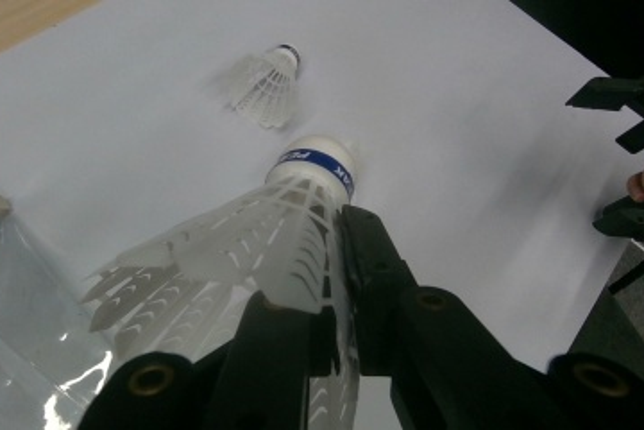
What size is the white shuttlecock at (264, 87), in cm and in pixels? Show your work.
True size ≈ 6.6 cm
Edges: (264, 54), (264, 126)
Size in pixels = 126 - 54 = 72 px
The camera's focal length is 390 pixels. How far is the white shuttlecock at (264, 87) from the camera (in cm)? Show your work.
Distance from the camera = focal length × true size / size in pixels = 390 × 6.6 / 72 = 35.8 cm
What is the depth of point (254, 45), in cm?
36.4
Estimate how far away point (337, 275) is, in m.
0.089
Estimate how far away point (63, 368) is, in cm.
25.0
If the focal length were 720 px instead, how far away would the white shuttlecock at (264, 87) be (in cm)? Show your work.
Distance from the camera = focal length × true size / size in pixels = 720 × 6.6 / 72 = 66.0 cm
